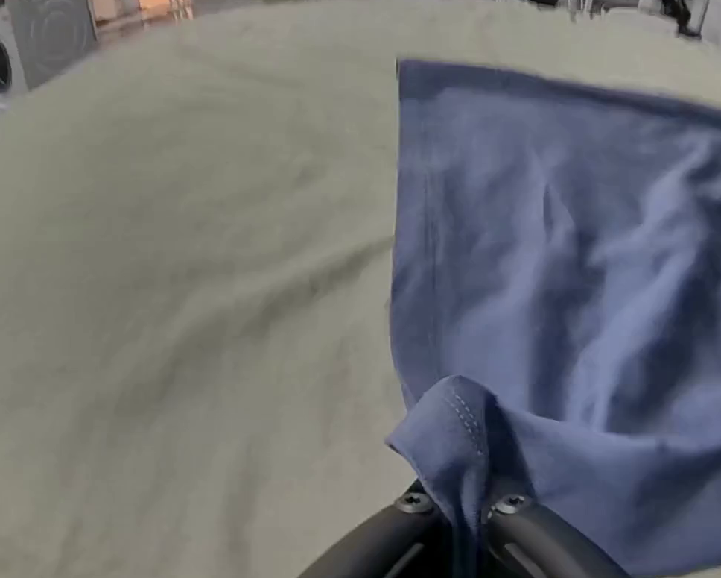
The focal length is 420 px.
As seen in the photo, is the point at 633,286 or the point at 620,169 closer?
the point at 633,286

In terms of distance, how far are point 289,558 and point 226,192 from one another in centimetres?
21.4

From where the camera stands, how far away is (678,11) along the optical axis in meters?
1.869

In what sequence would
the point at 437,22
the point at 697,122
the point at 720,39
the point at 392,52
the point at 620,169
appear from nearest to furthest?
the point at 620,169 → the point at 697,122 → the point at 392,52 → the point at 437,22 → the point at 720,39

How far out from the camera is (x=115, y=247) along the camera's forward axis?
24.0cm

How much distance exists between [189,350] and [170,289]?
0.044 m

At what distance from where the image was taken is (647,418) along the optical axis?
127 millimetres

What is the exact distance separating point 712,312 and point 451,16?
69.9 cm

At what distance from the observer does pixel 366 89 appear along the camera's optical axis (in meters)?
0.368

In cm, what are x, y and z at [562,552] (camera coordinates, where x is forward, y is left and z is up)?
(6.3, -3.5, -5.1)

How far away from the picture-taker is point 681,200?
8.40 inches

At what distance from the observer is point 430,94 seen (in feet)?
1.104

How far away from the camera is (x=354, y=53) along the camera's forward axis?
18.36 inches

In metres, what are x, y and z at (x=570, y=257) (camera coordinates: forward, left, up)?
(0.191, -0.103, 0.016)

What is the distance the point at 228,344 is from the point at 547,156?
0.228 m

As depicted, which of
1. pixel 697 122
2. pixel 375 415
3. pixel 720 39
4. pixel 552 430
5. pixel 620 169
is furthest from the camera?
pixel 720 39

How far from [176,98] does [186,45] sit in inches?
12.79

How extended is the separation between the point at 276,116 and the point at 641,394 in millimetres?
331

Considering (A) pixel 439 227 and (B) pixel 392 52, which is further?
(B) pixel 392 52

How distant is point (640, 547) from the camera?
0.102m

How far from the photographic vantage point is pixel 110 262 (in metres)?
0.231

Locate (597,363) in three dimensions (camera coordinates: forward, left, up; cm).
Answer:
(14.4, -9.0, -3.0)

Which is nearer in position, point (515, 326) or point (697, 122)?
point (515, 326)
